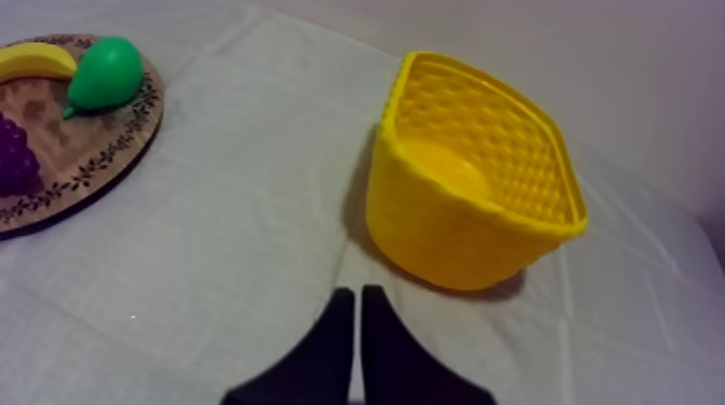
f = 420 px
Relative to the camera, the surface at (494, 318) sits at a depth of 0.33 meters.
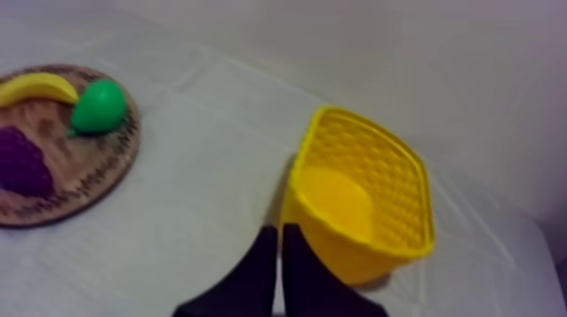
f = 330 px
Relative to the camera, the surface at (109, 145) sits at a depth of 0.36 meters.
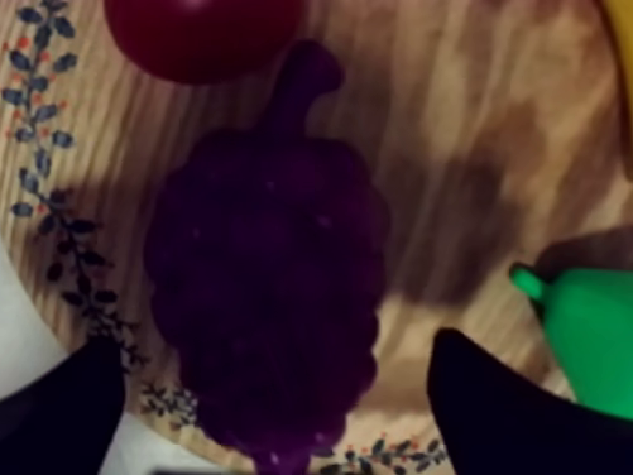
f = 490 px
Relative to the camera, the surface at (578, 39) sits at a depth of 0.12 meters.
